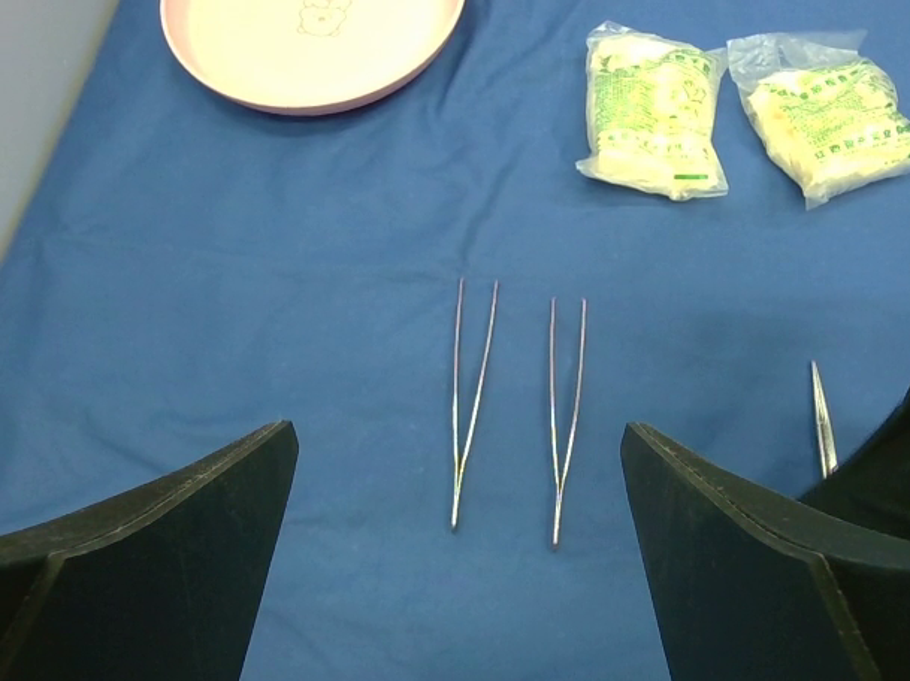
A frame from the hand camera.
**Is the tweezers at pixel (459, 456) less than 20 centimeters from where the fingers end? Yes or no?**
yes

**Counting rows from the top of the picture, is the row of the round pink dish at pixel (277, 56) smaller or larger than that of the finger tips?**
smaller

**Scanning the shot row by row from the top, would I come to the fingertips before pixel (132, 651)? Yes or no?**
yes

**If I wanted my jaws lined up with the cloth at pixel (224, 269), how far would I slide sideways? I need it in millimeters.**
left 145 millimeters

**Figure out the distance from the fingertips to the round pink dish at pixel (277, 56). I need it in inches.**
14.3 inches

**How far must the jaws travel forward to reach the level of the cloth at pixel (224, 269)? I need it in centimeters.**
18.2 centimeters

